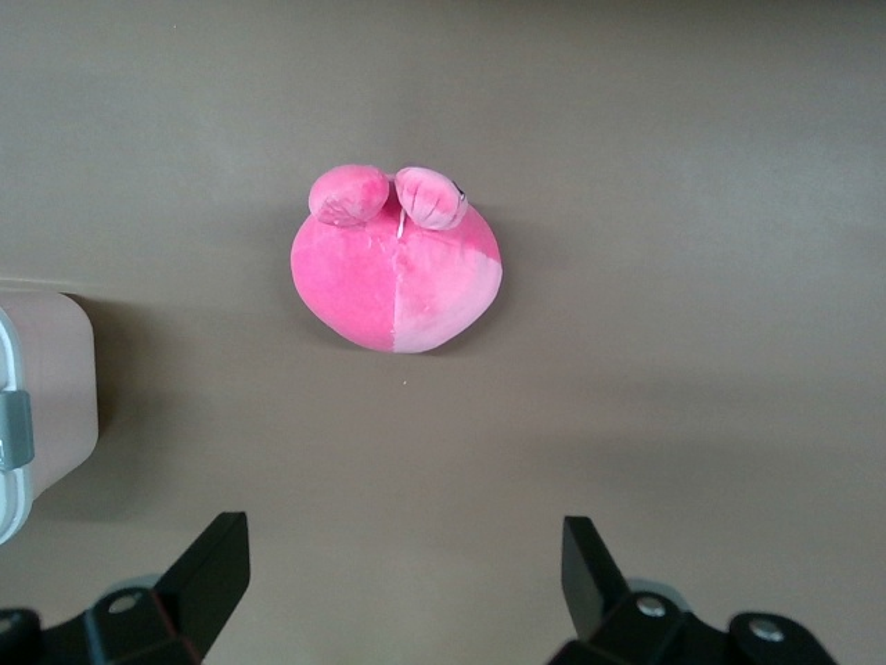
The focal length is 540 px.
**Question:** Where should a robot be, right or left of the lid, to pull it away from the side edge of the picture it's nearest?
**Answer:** right

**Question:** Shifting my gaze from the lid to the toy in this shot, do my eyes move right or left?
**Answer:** right

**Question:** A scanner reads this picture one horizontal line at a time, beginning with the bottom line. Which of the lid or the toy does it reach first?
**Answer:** the lid

